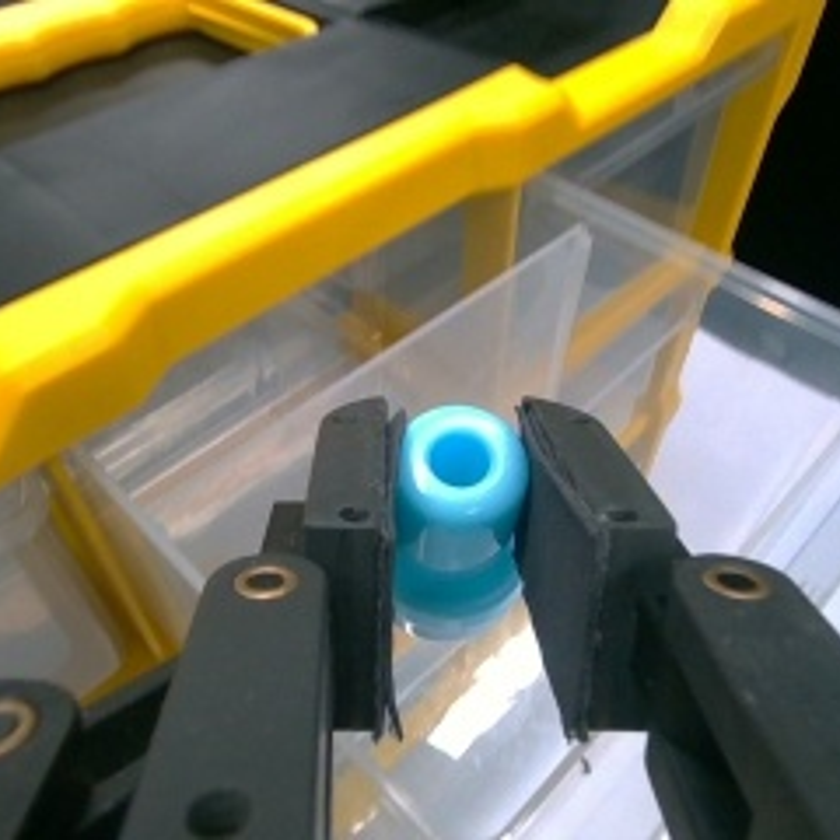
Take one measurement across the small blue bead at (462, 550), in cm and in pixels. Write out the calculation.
True size ≈ 3.2 cm
Edge pixels: (462, 404), (462, 638)
Apparent size = 638 - 404 = 234 px
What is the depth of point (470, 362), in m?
0.164
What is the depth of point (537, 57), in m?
0.190
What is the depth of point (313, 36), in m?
0.186
